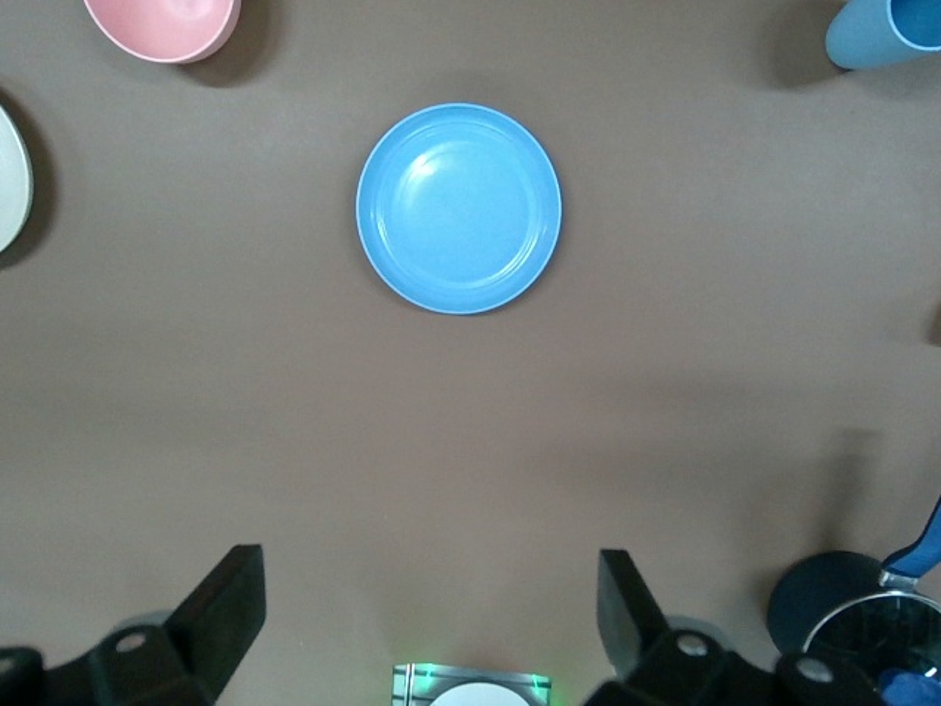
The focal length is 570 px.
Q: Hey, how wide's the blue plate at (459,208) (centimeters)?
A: 20.1 centimeters
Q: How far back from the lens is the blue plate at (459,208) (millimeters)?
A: 563 millimeters
